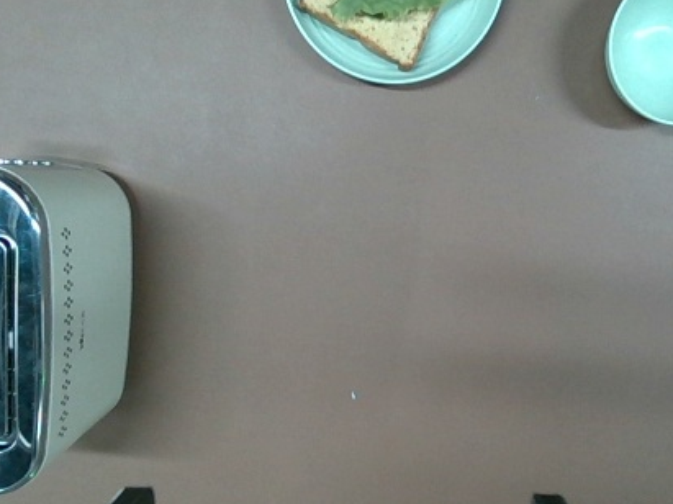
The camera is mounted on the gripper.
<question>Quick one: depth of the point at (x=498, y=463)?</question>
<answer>That's 63.5 cm.</answer>
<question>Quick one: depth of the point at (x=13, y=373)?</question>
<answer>That's 47.5 cm.</answer>
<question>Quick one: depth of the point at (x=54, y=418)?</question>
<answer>That's 49.5 cm.</answer>
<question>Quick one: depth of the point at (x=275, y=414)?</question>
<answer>That's 64.5 cm.</answer>
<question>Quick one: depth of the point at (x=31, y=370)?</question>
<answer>That's 47.2 cm.</answer>
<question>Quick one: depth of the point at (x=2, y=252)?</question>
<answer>That's 45.9 cm.</answer>
